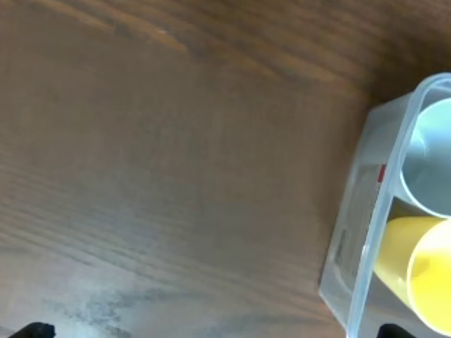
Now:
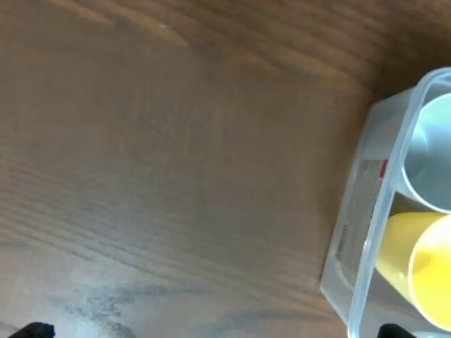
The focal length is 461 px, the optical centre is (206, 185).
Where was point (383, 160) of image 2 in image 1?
[382, 165]
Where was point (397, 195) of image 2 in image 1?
[396, 200]
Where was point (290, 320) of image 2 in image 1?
[289, 324]
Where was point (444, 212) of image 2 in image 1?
[442, 217]
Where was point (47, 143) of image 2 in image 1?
[46, 148]
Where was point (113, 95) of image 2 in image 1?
[113, 100]
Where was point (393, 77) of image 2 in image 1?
[391, 82]
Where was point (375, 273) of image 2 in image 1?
[374, 278]
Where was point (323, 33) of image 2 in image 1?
[321, 38]
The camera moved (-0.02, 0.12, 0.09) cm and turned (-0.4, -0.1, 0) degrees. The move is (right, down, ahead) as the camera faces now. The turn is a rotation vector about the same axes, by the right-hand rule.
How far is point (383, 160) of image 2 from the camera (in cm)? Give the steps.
Same point in image 1: (382, 165)
Lens distortion: small
With the camera's turn undone = (382, 165) rotated by (0.4, 0.1, 0) degrees = (383, 162)
Disparity in y = 162 - 160 = 2 px, too small to triangulate
Estimated depth ≈ 29.4 cm
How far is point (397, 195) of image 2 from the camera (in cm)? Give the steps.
Same point in image 1: (396, 200)
Lens distortion: small
With the camera's turn undone = (396, 200) rotated by (0.4, 0.1, 0) degrees = (397, 197)
Disparity in y = 197 - 195 = 2 px, too small to triangulate
Estimated depth ≈ 35.4 cm
